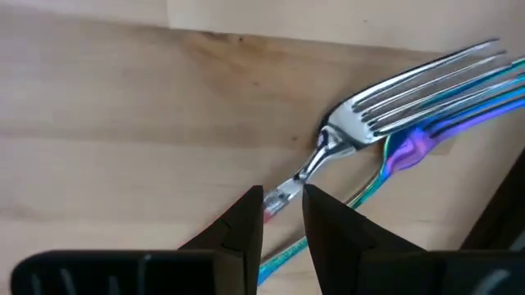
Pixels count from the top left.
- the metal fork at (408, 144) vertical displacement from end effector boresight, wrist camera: 17 mm up.
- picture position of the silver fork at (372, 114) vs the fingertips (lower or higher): Higher.
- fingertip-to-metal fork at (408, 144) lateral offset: 54 mm right.
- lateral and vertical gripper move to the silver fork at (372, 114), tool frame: 35 mm right / 31 mm up.
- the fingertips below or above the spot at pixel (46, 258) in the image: Above.
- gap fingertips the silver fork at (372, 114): 48 mm.
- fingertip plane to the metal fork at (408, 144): 12 mm.
